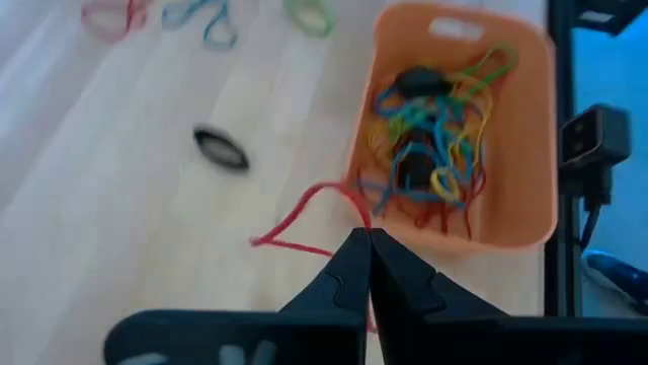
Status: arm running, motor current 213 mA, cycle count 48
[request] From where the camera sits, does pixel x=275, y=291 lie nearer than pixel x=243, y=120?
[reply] Yes.
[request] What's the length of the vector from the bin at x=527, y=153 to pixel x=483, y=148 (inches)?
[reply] 2.3
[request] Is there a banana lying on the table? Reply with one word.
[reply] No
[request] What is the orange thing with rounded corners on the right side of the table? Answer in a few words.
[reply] A plastic bin
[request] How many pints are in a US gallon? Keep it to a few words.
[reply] 8 pints
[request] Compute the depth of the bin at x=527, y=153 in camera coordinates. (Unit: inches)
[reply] 9.9
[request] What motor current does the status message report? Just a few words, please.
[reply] 213 mA
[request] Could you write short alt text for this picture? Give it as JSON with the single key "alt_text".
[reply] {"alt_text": "A black gripper holds a red band above a pale wooden table, near an orange bin of colorful bands."}
